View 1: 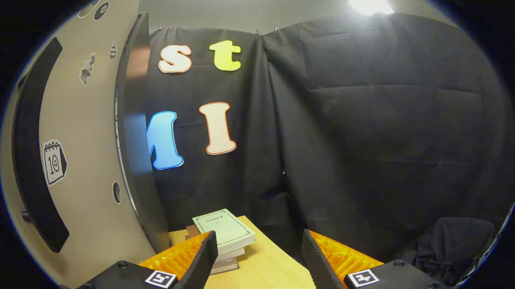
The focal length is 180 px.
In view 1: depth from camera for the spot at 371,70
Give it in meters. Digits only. 0.629
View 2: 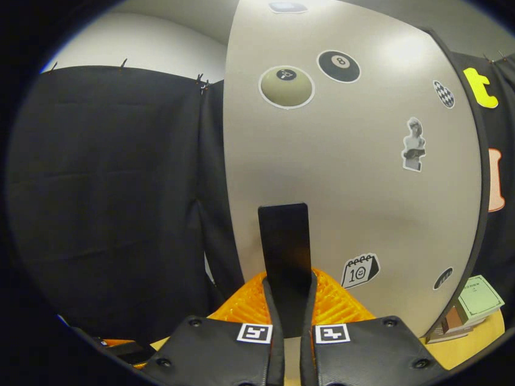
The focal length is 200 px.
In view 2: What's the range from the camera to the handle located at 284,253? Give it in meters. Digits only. 0.116
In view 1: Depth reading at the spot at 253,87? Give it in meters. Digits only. 0.984
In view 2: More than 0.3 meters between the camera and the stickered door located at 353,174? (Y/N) N
